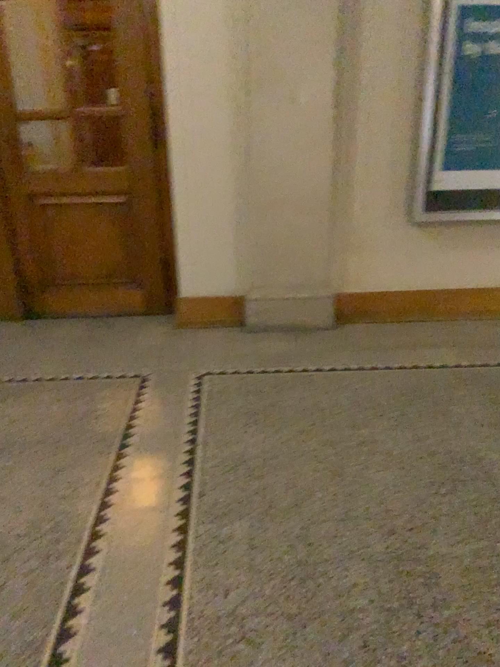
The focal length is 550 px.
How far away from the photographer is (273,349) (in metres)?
3.50

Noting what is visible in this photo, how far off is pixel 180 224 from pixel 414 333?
1763 millimetres

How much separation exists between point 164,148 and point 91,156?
55cm

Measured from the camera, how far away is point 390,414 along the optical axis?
274cm

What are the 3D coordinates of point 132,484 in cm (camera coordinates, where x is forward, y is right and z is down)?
(225, -48, 65)

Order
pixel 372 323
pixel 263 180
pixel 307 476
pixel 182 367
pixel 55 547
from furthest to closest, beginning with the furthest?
pixel 372 323, pixel 263 180, pixel 182 367, pixel 307 476, pixel 55 547

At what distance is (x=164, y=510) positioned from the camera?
212 cm

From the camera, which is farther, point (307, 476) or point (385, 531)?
point (307, 476)

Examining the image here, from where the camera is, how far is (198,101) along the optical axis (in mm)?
3512

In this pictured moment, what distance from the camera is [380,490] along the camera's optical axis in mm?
2209

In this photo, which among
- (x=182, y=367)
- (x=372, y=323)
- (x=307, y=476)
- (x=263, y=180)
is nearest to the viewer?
(x=307, y=476)

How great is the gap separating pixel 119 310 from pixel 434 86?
2613 mm

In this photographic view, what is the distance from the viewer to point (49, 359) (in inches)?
135

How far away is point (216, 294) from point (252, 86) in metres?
1.35

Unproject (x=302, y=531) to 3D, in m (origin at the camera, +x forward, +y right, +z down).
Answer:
(2.00, 0.19, 0.75)

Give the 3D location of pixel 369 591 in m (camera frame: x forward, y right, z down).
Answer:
(1.75, 0.38, 0.84)

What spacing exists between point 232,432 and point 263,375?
2.07 ft

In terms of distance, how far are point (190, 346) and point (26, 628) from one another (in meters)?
2.09

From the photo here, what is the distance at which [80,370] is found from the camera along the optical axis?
129 inches

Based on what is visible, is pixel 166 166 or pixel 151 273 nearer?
pixel 166 166

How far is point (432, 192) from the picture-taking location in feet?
11.8

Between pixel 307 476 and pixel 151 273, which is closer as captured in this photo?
pixel 307 476

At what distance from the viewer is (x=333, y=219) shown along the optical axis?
363cm
